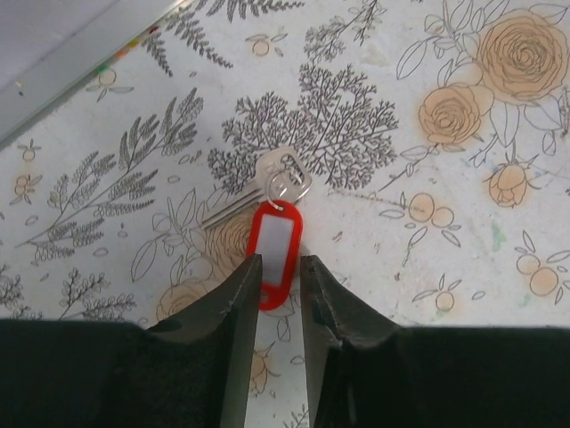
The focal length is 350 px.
> Position of the red tag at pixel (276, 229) w.r.t. the fingertips, camera axes x right, y up, z backward, in inches.
(0.0, 0.5, 0.0)
> Give the key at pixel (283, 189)'s location relative to the fingertip point as (x, y, z) in inches; axes follow the camera with x right, y up, z backward.
(0.1, 1.2, -0.1)
